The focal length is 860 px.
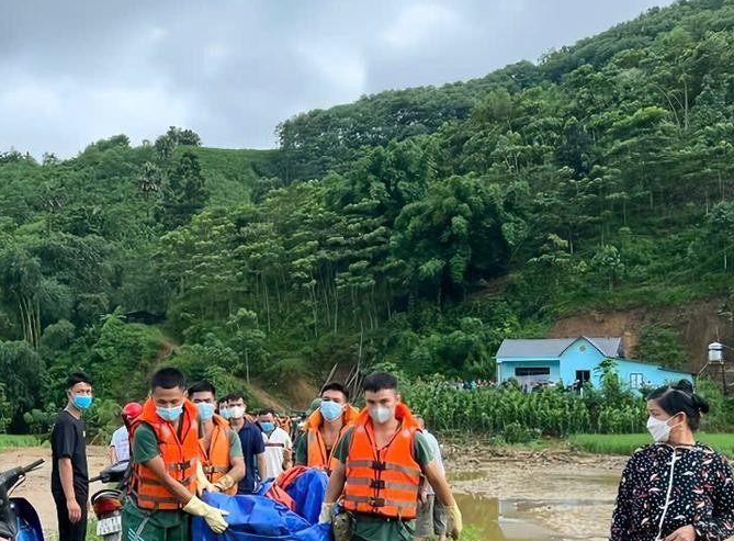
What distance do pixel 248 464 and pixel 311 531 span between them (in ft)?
11.0

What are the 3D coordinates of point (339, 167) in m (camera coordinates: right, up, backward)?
(-2.54, 8.93, -76.47)

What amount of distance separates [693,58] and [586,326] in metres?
18.2

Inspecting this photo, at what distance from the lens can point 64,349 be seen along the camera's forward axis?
1804 inches

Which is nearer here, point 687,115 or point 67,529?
point 67,529

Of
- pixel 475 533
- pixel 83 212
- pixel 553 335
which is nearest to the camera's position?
pixel 475 533

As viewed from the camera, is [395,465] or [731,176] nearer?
[395,465]

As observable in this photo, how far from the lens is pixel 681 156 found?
45775 mm

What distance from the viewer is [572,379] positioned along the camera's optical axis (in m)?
38.6

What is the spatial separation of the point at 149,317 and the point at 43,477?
2979cm

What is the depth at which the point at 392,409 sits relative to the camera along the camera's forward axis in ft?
16.7

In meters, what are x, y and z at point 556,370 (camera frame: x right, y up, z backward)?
(8.28, -4.47, -39.08)

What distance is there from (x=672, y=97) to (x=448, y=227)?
16.2 meters

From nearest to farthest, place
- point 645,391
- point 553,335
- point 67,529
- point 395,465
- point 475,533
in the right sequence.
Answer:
point 395,465 < point 67,529 < point 475,533 < point 645,391 < point 553,335

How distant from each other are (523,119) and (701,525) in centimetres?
5185

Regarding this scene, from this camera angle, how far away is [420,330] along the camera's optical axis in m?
46.9

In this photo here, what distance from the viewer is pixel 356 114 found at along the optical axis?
81.1 meters

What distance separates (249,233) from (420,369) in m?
14.2

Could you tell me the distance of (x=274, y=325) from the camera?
5051cm

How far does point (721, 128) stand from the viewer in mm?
46498

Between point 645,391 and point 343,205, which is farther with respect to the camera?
point 343,205

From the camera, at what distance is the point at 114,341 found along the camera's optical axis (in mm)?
45625

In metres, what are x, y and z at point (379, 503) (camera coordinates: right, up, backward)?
(0.07, -1.36, -4.96)
